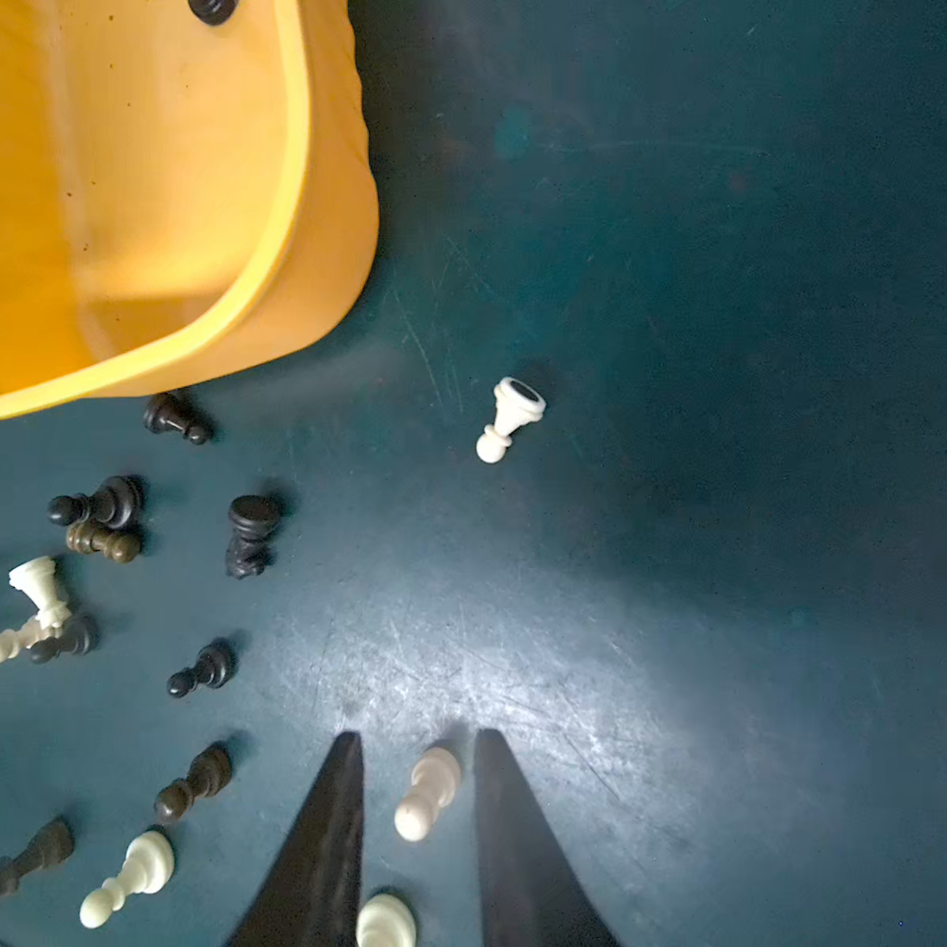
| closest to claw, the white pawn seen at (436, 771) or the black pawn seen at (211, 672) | white pawn |
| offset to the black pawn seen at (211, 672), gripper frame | 2.9 inches left, 2.8 inches down, 3.5 inches forward |
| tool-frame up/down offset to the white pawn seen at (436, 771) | 2.9 inches down |
